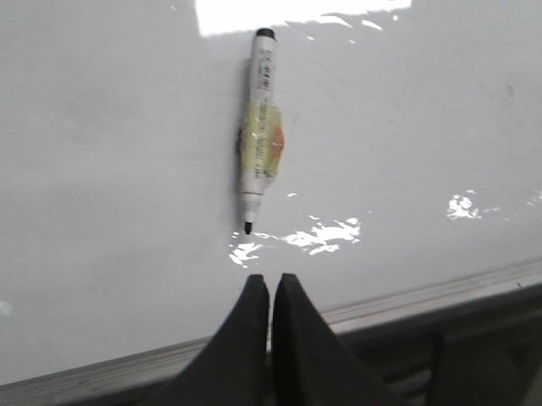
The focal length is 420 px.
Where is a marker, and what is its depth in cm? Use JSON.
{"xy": [262, 143], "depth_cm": 25.8}
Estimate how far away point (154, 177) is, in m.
0.271
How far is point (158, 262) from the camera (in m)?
0.267
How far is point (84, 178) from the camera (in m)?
0.264
